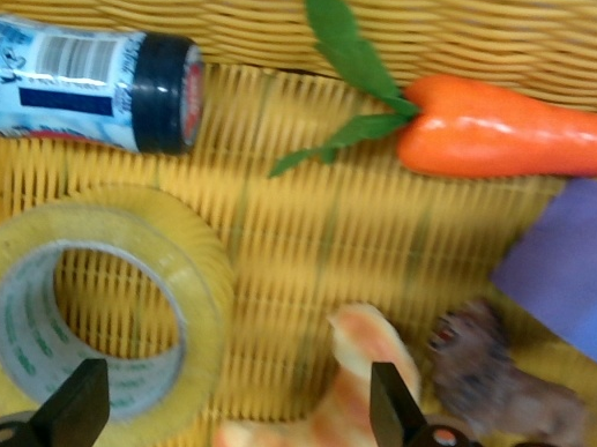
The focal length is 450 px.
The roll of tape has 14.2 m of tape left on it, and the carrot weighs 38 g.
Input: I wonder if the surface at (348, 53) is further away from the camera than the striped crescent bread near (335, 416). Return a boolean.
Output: False
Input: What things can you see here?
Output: Carrot, tape roll, dark-capped container, crescent-shaped bread, animal figurine, purple item, woven surface, gripper jaws
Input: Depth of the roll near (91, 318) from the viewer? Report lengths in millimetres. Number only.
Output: 232
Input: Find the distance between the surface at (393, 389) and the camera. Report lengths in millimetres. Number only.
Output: 130
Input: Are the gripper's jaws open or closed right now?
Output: Open
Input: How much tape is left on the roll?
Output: There are 14.2 m of tape left on the roll.
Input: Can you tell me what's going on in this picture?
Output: A gripper's two dark jaws are over a yellow woven surface holding a roll of tape, an orange carrot with green leaves, a container with a dark cap, a crescent-shaped bread, a brown animal figurine and something purple.
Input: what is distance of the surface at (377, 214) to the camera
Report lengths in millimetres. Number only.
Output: 218
